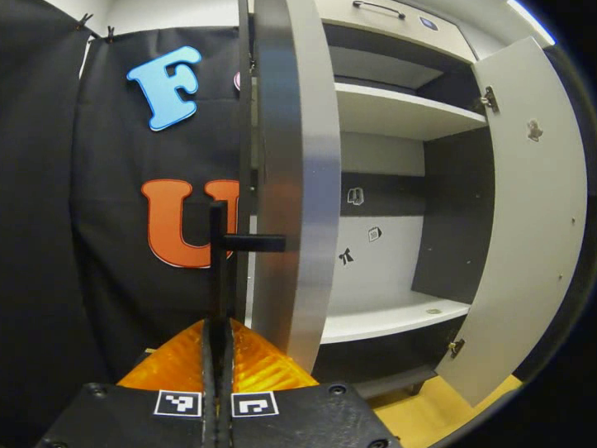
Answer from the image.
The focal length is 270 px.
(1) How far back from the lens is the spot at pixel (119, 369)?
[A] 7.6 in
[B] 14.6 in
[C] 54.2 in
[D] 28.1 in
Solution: D
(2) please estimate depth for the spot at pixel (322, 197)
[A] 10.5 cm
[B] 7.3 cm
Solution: A
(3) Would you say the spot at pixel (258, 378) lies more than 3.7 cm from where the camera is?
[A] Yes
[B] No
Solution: A
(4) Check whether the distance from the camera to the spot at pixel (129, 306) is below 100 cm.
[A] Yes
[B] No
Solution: A
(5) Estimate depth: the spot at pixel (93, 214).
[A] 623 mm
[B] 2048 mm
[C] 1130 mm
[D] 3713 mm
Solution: A
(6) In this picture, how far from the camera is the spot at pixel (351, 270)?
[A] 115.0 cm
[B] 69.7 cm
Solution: B
